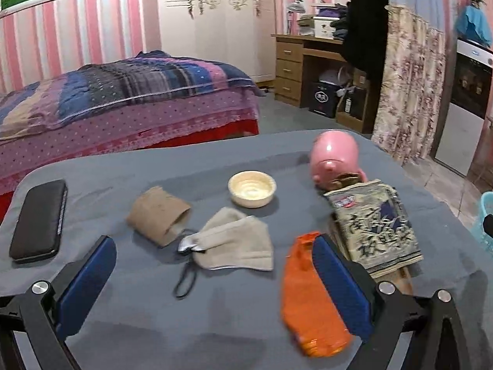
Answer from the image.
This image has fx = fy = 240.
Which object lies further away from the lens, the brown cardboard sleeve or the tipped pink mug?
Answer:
The farther one is the tipped pink mug.
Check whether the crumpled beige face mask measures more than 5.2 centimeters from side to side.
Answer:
yes
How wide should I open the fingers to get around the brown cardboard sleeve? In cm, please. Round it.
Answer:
Best guess: 7 centimeters.
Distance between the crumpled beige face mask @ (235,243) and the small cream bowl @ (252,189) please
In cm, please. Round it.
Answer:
It comes to 10 centimeters.
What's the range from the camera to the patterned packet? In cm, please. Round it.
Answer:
That's 22 centimeters.
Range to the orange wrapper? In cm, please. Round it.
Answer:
Around 17 centimeters.
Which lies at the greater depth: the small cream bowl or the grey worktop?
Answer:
It's the small cream bowl.
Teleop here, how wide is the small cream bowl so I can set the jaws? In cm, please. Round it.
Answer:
Around 6 centimeters across.
